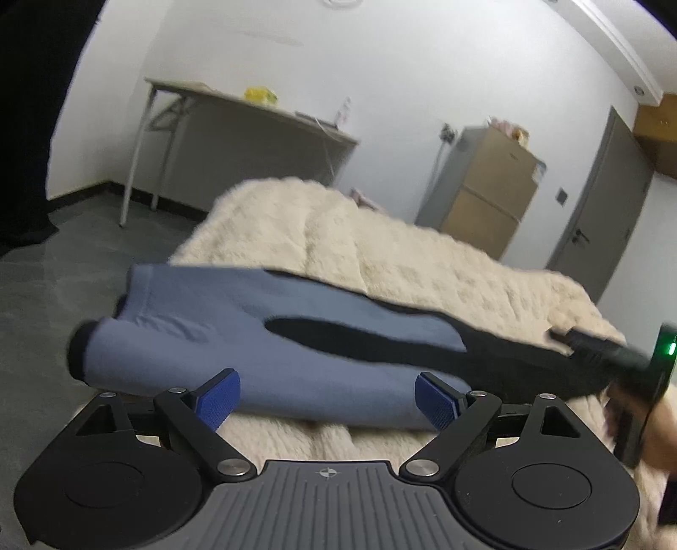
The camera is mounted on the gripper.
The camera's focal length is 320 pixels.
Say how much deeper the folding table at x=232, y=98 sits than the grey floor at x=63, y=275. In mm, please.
Approx. 178 millimetres.

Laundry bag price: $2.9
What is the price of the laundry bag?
$2.9

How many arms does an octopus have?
Eight

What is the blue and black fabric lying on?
A cream fluffy blanket

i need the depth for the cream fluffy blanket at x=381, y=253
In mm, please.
Approx. 542 millimetres.

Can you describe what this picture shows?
A gripper is in front of a folded blue and black cloth on a fluffy cream surface, in a room with white walls, a table, a cabinet-like appliance and a door.

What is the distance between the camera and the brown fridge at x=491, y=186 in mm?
Approx. 1224 millimetres.

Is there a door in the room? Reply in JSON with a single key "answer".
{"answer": "yes"}

